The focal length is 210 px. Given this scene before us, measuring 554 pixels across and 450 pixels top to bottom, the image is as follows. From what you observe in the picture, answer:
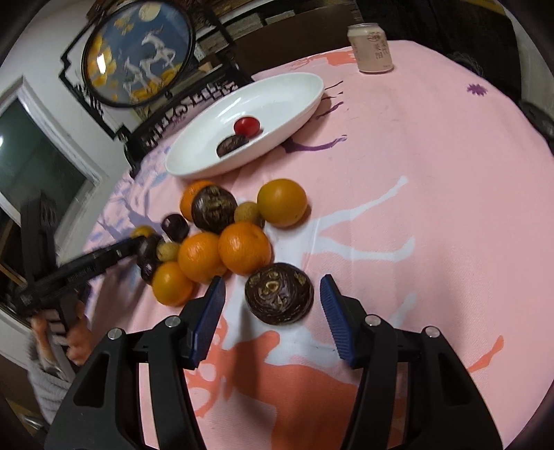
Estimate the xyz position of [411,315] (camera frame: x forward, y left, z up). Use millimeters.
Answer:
(90, -74, -48)

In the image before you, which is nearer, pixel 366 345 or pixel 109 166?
pixel 366 345

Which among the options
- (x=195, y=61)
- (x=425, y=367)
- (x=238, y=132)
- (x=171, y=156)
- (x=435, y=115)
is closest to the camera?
(x=425, y=367)

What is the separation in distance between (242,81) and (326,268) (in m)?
0.470

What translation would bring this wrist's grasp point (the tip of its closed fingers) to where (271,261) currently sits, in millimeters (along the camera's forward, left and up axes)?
(23, 3, 11)

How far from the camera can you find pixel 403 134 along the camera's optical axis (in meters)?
0.160

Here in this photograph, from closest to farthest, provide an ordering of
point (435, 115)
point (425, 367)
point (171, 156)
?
1. point (425, 367)
2. point (435, 115)
3. point (171, 156)

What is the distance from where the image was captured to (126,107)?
0.379 meters

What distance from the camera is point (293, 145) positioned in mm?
223

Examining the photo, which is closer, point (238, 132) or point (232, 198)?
point (232, 198)

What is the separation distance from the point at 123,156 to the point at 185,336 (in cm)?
153.7

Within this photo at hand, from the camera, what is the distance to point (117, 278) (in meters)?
0.242

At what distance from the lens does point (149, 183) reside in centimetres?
36.2

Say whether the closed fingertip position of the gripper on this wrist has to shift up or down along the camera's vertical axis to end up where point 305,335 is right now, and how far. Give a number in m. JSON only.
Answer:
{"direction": "down", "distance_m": 0.028}

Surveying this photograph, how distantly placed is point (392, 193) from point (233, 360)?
16.2cm

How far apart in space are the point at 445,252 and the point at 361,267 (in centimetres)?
5.6

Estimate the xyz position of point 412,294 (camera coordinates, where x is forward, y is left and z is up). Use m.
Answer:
(0.096, -0.077, -0.038)

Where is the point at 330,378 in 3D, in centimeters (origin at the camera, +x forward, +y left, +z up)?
(9.1, -3.1, -8.2)

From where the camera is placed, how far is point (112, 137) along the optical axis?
42.1cm

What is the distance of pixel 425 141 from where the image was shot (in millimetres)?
144

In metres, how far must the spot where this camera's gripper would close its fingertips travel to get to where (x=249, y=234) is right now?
0.037

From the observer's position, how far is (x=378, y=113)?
0.191 metres

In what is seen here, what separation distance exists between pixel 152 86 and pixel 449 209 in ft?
1.934

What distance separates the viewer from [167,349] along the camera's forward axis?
0.059 metres

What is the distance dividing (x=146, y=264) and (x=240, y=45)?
120.9cm

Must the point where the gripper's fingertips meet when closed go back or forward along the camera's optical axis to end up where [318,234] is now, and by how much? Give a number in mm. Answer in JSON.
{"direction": "forward", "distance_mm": 19}
